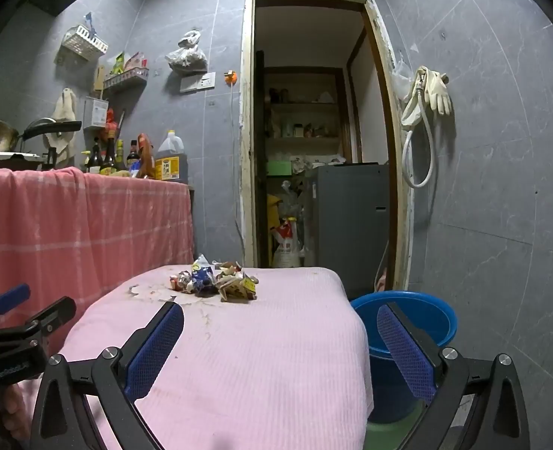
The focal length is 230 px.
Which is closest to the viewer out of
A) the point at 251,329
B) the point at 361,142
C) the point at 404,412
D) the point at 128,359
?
the point at 128,359

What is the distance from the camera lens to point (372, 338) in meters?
0.54

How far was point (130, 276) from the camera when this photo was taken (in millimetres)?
487

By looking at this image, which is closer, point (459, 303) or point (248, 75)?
point (459, 303)

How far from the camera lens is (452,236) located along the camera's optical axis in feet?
2.42

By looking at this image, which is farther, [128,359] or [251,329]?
[251,329]

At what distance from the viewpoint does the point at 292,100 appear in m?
2.13

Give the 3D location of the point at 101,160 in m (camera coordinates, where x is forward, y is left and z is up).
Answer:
(0.747, 0.740, 0.283)

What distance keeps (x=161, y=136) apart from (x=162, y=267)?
2.284ft

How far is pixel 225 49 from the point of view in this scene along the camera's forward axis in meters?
0.87

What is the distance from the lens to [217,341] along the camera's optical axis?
0.770 ft

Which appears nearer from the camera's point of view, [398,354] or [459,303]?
[398,354]

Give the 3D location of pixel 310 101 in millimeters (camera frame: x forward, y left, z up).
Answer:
(2120, -343, 1275)

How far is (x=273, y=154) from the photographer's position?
7.140 feet

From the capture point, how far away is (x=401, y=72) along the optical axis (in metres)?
0.80

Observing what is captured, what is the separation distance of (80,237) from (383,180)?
1.46 meters

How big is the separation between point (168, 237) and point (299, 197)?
1.35m

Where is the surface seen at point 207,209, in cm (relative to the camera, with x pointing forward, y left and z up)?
(95.5, 29.6, 6.9)

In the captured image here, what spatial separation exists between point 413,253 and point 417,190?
29.7 cm

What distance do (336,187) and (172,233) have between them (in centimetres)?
93.1

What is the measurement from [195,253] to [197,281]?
623mm

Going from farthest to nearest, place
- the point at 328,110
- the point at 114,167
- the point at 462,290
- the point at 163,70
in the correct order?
the point at 328,110 → the point at 163,70 → the point at 114,167 → the point at 462,290

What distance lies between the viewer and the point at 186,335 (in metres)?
0.24
